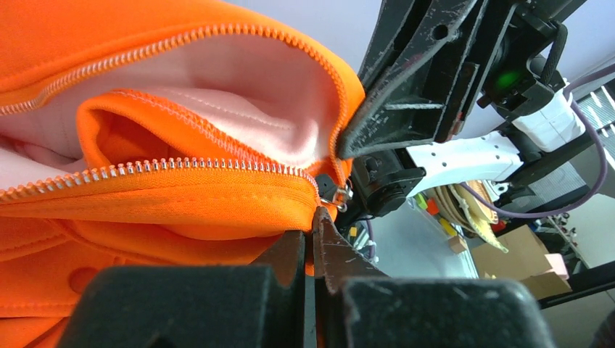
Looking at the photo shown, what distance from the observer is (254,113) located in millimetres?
145

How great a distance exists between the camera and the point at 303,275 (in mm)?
78

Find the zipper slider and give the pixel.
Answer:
[344, 194]

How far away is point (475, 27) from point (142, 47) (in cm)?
16.5

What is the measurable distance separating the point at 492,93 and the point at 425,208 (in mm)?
585

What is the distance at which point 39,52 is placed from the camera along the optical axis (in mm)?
125

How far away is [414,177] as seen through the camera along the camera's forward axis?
1.250 feet

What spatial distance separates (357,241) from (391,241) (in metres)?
0.12

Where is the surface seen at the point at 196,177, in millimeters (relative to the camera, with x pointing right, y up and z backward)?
(-42, -1, -112)

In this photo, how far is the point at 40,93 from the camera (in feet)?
0.43

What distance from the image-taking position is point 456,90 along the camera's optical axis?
0.607 ft

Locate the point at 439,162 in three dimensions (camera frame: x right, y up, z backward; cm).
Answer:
(16.6, 1.6, -41.1)

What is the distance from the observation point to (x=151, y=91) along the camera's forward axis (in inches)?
5.33

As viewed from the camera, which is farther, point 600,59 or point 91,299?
point 600,59

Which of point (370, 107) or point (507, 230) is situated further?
point (507, 230)

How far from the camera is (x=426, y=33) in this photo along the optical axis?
16.1 centimetres

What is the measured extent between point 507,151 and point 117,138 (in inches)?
19.23

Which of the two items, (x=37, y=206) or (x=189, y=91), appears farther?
(x=189, y=91)
